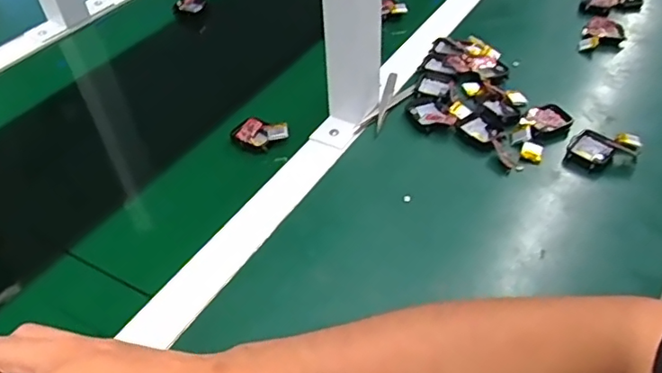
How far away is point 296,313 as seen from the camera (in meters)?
0.433

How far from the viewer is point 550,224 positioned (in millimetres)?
468

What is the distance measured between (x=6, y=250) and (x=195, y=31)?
0.567m

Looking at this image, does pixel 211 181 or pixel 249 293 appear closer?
pixel 249 293

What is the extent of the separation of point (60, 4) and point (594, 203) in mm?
663

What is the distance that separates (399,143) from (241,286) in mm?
209

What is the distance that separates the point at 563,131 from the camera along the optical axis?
21.61 inches

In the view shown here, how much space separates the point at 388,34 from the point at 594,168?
0.354 m

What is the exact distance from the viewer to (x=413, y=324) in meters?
0.334

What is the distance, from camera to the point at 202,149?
880 millimetres

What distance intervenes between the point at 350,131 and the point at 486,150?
13.5 centimetres

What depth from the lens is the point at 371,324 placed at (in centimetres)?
34.1

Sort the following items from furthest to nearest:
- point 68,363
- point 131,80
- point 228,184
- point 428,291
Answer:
point 228,184
point 131,80
point 428,291
point 68,363

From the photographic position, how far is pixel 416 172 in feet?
1.682

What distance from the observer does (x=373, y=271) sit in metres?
0.446

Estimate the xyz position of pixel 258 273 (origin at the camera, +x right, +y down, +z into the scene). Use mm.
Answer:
(-58, 70, 449)

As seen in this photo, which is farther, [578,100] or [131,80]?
[131,80]

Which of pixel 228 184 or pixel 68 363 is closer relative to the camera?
pixel 68 363

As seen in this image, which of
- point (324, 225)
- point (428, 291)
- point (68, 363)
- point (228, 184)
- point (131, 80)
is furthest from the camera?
point (228, 184)

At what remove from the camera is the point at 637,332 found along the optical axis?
0.300m

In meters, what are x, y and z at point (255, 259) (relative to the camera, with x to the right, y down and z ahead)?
(-0.061, 0.059, 0.455)

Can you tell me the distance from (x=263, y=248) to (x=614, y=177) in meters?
0.332

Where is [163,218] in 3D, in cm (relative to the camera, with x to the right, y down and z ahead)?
(-28.3, 5.5, 94.9)
